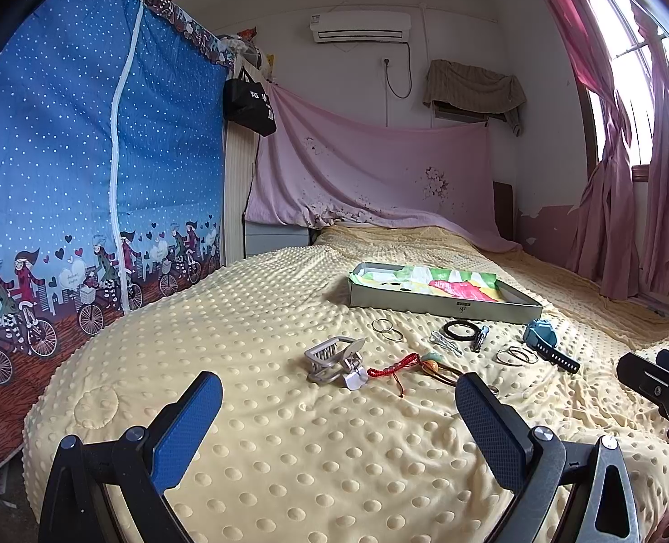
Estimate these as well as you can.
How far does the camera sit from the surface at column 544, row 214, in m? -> around 1.39 m
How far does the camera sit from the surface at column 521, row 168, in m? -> around 1.64 m
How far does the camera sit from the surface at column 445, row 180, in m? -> around 1.80 m
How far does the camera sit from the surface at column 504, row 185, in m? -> around 1.74 m
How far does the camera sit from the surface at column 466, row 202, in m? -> around 1.78 m
